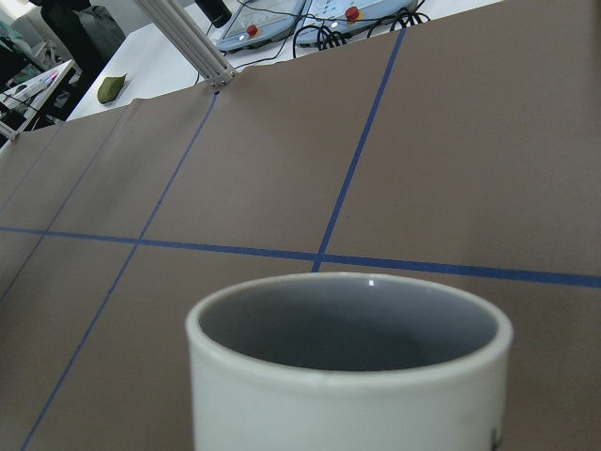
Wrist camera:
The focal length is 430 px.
The depth of the cup at (347, 375) is 8.7 cm.
The camera sees the point at (7, 409) at a depth of 72.1 cm.
The estimated distance from the cup at (347, 375) to the point at (483, 371) is 4.1 cm.
